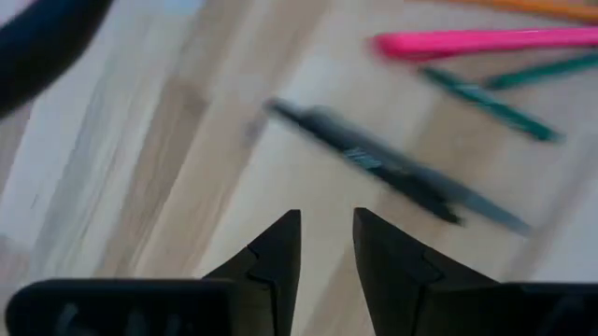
From the wrist camera, does the pink highlighter at 409,46 show up left or right of the gripper?
right
How far forward along the tool axis does the pink highlighter at 409,46 sit relative to the gripper's fingertips?
~10 cm
in my own camera frame should I move up or down so I'm pointing straight at the pink highlighter at 409,46
up
